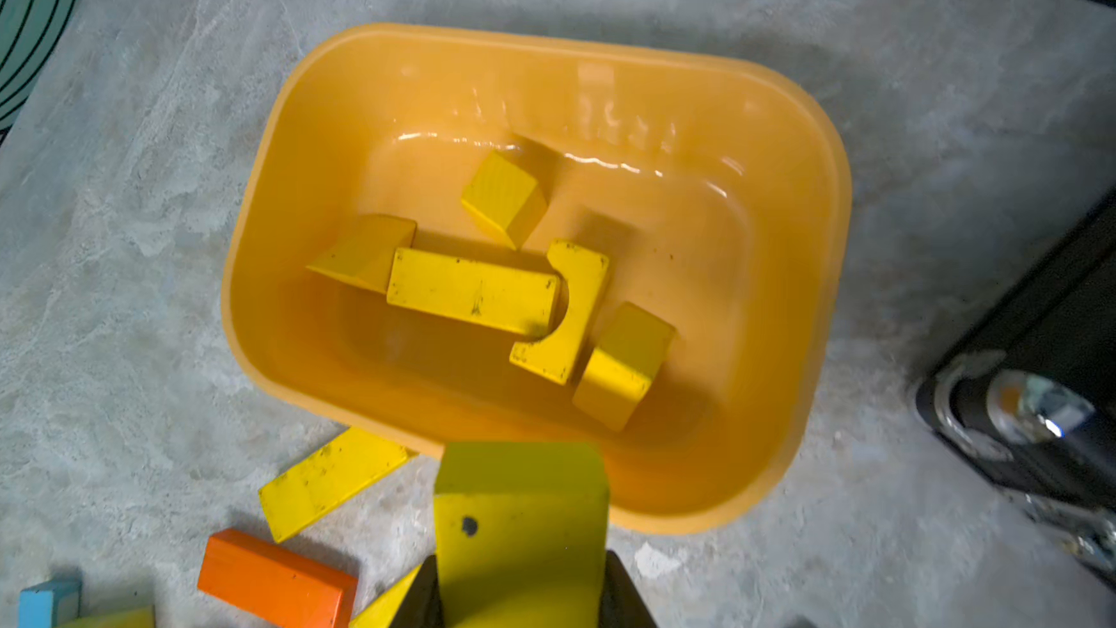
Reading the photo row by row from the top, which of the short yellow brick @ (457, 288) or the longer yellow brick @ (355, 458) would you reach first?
the short yellow brick
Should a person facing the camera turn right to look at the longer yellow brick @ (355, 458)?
yes
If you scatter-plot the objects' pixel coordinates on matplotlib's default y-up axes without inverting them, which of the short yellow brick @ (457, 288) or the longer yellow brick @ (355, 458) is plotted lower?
the short yellow brick
